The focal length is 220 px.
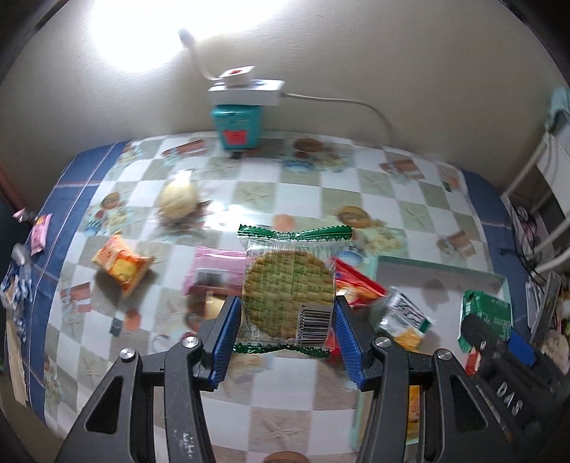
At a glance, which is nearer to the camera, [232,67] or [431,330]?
[431,330]

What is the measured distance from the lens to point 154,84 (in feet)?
0.968

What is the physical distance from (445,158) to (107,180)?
780mm

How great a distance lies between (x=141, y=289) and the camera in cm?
24.4

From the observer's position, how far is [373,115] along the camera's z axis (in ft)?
1.149

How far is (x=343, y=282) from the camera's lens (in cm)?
22.3

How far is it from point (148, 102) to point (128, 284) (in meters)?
0.388

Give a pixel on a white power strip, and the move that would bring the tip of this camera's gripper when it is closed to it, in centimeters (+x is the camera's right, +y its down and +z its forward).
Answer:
(246, 89), offset (-5.8, -27.4, 14.2)

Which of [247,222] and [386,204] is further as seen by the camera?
[386,204]

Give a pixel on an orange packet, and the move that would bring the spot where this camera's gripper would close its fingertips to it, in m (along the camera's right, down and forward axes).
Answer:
(121,265), offset (-0.207, -0.008, 0.092)

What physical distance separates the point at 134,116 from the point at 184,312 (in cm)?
45.9

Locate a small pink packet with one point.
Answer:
[40,233]

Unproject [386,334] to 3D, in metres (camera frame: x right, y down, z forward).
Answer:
(0.112, 0.098, 0.205)

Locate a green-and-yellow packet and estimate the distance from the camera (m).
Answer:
[403, 315], 0.212 m

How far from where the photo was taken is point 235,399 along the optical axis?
0.626 feet

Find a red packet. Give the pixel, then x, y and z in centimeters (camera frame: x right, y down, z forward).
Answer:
[360, 285], at (8.2, 4.4, 22.2)

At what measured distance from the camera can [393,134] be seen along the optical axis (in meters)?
0.380

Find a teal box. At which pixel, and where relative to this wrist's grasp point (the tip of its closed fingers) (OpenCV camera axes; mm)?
[237, 125], offset (-77, -234, 190)

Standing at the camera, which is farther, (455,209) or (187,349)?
(455,209)

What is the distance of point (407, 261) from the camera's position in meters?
0.248

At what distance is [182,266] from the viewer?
0.264 m

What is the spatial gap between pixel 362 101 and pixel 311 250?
1.214 ft

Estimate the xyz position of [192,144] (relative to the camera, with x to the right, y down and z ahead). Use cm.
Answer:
(-18.6, -20.6, 38.7)
